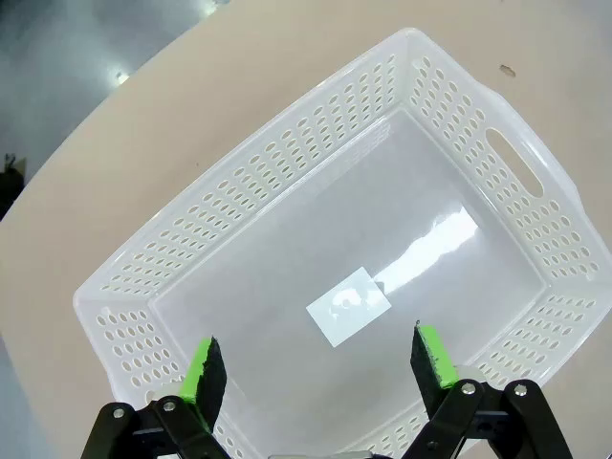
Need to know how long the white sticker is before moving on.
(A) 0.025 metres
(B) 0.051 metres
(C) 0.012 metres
B

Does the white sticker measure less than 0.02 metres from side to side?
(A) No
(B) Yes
A

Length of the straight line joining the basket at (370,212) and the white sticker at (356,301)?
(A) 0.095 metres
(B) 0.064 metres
B

